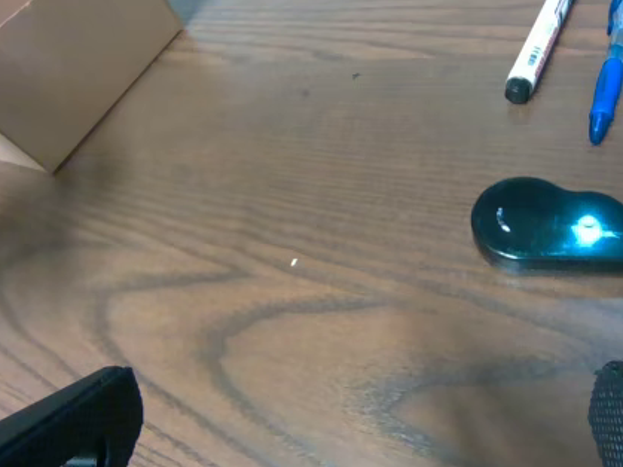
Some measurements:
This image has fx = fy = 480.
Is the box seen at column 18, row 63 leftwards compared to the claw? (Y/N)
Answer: Y
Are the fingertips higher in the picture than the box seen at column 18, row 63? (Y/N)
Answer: N.
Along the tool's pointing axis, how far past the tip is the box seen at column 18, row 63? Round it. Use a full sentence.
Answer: Measured along the approach axis, the fingertips are short of the box seen at column 18, row 63 by 12 in.
